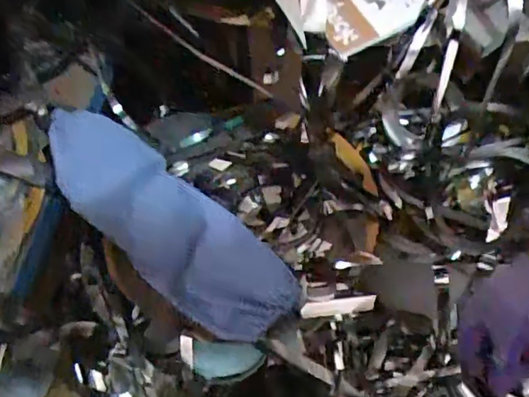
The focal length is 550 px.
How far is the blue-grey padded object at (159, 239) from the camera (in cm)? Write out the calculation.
Edge pixels: (52, 112), (283, 317)
Real size ≈ 40.7 cm
Size in the image = sqrt((283 - 52)^2 + (317 - 112)^2) = 309 px
Depth = focal length * real size / size in the image = 550 * 40.7 / 309 = 72.4 cm
